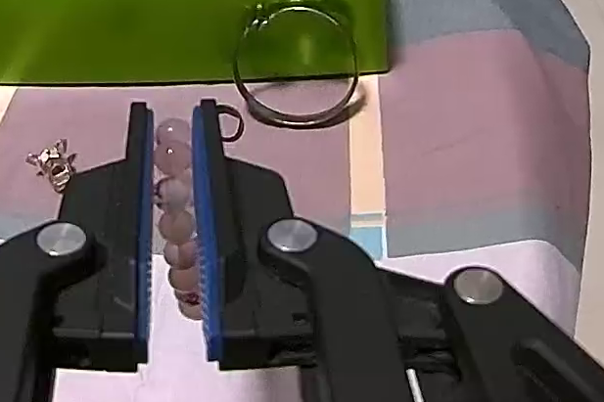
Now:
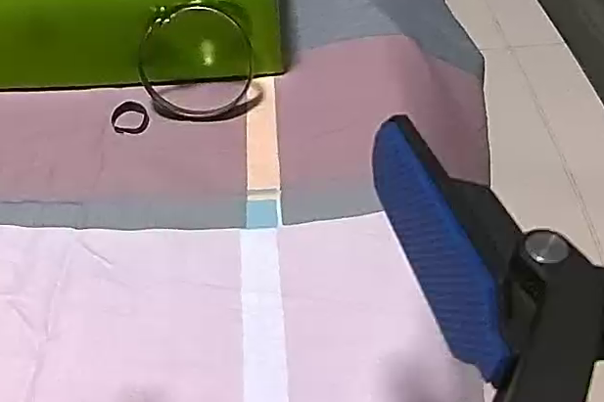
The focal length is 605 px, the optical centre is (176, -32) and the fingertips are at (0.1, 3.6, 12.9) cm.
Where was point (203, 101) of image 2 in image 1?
[302, 105]
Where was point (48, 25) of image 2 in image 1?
[131, 17]
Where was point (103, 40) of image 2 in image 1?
[191, 34]
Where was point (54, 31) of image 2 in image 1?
[138, 23]
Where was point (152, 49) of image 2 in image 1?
[246, 44]
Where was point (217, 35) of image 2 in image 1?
[317, 31]
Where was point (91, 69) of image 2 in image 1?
[179, 64]
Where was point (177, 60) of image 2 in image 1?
[273, 55]
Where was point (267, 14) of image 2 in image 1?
[373, 12]
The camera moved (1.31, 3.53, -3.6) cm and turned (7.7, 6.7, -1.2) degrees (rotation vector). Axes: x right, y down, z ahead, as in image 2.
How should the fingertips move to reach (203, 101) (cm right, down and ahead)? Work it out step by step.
In image 1: (302, 105)
Lens distortion: small
Corrected for the turn = (302, 105) rotated by (-7.7, -6.7, 1.2) degrees = (229, 193)
Parallax in y = 193 - 101 = 92 px
Pixels from centre = 193 - (-32) = 225 px
Depth = (focal length * move down - pixels from centre * move ahead) / parallax = (605 * 3.53 - 225 * (-3.6)) / 92 = (2135.65 - (-810)) / 92 = 2945.65 / 92 = 32.0 cm
Right of the camera ≈ 1.5 cm
Down from the camera ≈ 7.2 cm
Offset = (right, down, depth) - fingertips = (1.5, 7.2, 32.0) - (0.1, 3.6, 12.9) = (1.4, 3.6, 19.1) cm
Would closing now pinch that exact spot? no
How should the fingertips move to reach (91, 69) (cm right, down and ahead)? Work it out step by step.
In image 1: (179, 64)
Lens distortion: small
Corrected for the turn = (179, 64) rotated by (-7.7, -6.7, 1.2) degrees = (104, 150)
Parallax in y = 150 - 69 = 81 px
Pixels from centre = 150 - (-32) = 182 px
Depth = (focal length * move down - pixels from centre * move ahead) / parallax = (605 * 3.53 - 182 * (-3.6)) / 81 = (2135.65 - (-655.2)) / 81 = 2790.85 / 81 = 34.5 cm
Right of the camera = (x - centre x) * depth / focal length = (91 - 176) * 34.5 / 605 = -4.8 cm
Down from the camera = (y - centre y) * depth / focal length = (69 - (-32)) * 34.5 / 605 = 5.8 cm
Offset = (right, down, depth) - fingertips = (-4.8, 5.8, 34.5) - (0.1, 3.6, 12.9) = (-4.9, 2.2, 21.6) cm
Would closing now pinch that exact spot? no
